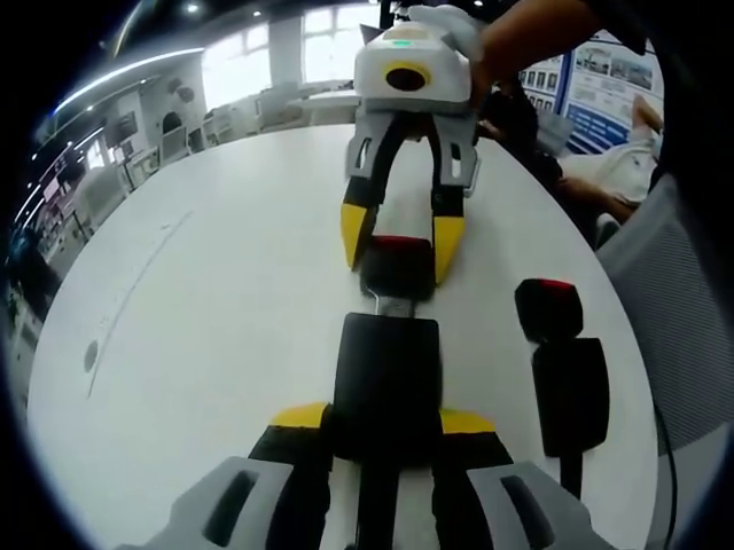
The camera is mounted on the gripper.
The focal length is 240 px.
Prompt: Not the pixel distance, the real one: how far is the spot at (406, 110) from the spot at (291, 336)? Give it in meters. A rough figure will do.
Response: 0.18m

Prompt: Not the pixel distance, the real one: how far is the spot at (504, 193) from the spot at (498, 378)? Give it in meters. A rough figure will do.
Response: 0.28m

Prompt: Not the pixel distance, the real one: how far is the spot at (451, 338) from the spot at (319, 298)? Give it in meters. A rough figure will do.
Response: 0.09m

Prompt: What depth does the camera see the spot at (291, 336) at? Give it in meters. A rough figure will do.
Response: 0.15m

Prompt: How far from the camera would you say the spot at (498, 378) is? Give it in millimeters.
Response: 132mm

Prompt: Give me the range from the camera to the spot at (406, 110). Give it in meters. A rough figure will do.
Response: 0.14m

